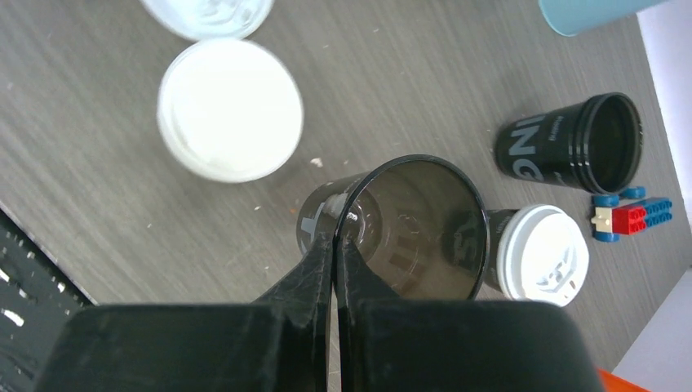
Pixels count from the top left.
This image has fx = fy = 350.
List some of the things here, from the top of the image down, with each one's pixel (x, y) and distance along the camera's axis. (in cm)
white plastic lid: [228, 110], 23.4 cm
toy brick vehicle: [609, 220], 44.5 cm
black cup: [498, 220], 30.2 cm
white plastic lid: [543, 253], 27.8 cm

